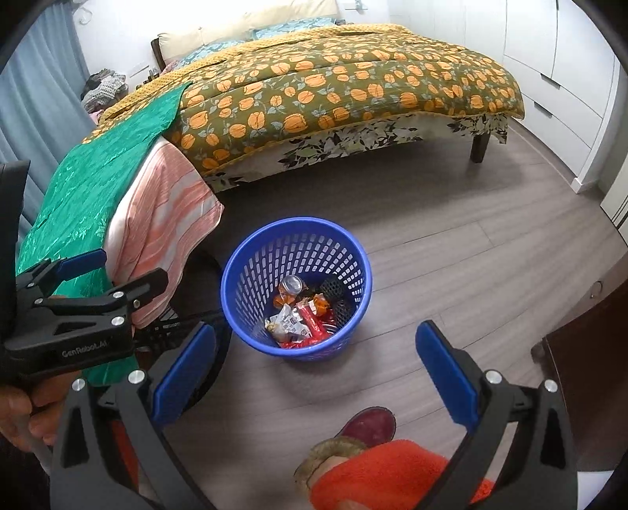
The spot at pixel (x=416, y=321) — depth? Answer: 21.9 inches
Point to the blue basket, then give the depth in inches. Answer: (x=235, y=282), 17.0 inches
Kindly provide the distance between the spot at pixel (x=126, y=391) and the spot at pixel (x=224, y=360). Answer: 23.4 inches
